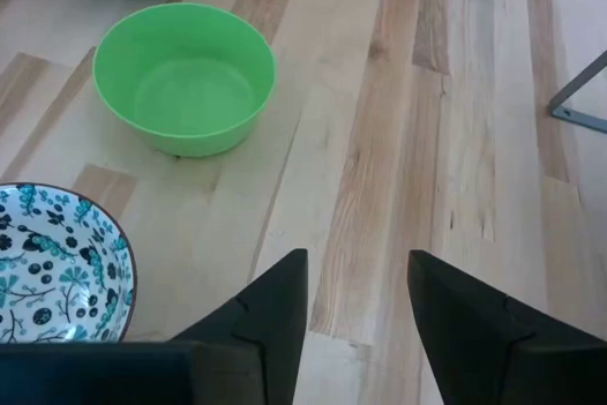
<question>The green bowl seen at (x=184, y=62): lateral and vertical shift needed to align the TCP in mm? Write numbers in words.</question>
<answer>one hundred twenty-four millimetres to the left, then fifty-four millimetres up</answer>
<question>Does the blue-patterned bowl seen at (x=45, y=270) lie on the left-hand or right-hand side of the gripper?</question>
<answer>left</answer>
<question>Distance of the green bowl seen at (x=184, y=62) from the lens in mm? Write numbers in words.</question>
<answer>three hundred three millimetres</answer>
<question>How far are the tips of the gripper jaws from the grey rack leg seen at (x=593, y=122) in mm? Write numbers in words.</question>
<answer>three hundred eighty-two millimetres</answer>
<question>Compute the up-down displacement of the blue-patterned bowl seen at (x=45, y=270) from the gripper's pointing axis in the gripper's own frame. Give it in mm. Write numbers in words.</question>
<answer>fifty-seven millimetres down</answer>
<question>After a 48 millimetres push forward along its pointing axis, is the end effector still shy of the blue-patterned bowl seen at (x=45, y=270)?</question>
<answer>yes</answer>
